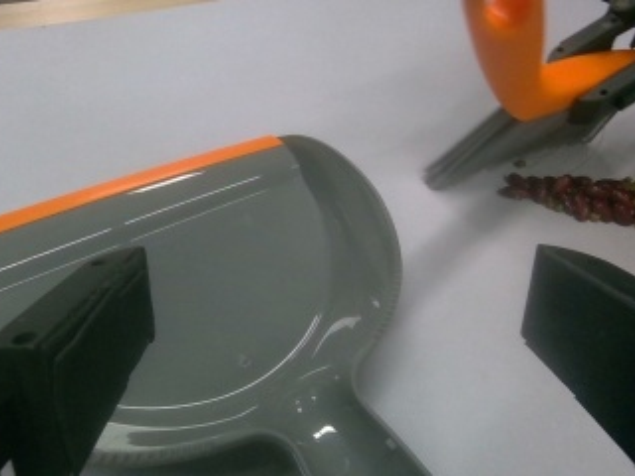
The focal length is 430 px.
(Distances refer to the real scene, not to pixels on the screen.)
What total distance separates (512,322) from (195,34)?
0.986 feet

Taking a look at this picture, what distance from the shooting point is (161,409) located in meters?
0.144

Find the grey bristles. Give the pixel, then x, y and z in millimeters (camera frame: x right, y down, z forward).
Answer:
[489, 149], at (97, -50, 248)

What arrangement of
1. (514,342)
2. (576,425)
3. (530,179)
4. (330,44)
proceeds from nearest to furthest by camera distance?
(576,425)
(514,342)
(530,179)
(330,44)

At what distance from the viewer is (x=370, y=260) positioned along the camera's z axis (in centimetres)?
19.8

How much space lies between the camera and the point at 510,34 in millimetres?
170

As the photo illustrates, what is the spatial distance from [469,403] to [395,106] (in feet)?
0.682

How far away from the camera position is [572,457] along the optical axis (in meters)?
0.160

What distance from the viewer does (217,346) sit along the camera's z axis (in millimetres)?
163

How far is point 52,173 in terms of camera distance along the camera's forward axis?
8.29 inches

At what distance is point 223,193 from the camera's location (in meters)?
0.215

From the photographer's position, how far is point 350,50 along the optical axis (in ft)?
1.155

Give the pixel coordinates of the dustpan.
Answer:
[253, 276]

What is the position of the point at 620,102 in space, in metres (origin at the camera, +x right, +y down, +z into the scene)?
(0.147, -0.066, 0.215)

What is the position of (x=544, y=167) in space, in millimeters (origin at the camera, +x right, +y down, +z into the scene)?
(145, -45, 282)

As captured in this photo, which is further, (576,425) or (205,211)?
(205,211)

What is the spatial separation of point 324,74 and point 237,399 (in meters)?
0.247

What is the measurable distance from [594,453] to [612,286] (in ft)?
0.412

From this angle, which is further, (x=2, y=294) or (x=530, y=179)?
(x=530, y=179)
